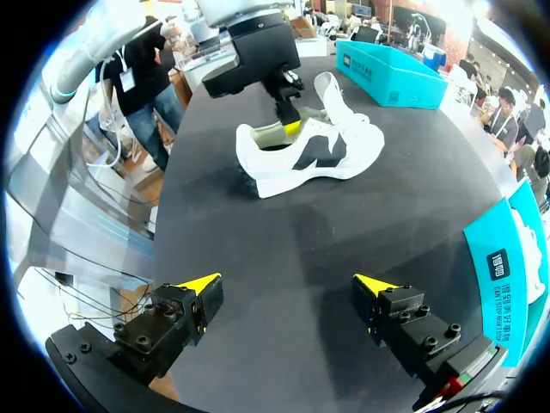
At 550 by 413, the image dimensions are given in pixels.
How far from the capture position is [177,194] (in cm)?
35.7

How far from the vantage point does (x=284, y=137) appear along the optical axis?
0.308m

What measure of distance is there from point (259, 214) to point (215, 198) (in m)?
0.104

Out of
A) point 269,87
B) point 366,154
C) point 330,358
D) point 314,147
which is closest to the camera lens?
point 269,87

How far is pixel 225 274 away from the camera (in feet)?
0.891

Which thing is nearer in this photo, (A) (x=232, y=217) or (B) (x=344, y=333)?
(B) (x=344, y=333)

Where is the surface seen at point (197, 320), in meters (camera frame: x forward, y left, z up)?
(0.071, 0.046, -0.055)

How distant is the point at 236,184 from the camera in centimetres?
34.7

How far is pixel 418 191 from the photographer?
0.977ft

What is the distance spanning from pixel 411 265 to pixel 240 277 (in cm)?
28.4

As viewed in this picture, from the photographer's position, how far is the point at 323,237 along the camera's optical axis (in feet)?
0.927

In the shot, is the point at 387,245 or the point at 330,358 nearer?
the point at 330,358

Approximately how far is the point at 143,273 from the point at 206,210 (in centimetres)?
53.9

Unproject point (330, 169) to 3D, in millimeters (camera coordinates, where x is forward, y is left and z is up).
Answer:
(307, -76, 75)

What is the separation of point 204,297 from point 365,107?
560 mm

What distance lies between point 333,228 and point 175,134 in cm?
133.1

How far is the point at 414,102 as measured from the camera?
1.334 feet

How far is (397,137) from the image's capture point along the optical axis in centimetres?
36.7

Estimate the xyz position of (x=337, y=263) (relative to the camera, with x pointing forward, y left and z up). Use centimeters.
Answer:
(26.2, -7.7, -8.0)

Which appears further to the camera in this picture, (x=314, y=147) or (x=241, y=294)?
(x=314, y=147)

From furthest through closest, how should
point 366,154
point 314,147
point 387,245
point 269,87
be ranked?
point 314,147 → point 366,154 → point 387,245 → point 269,87

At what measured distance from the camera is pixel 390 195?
0.301 metres

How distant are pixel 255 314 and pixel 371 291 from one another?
0.215 meters
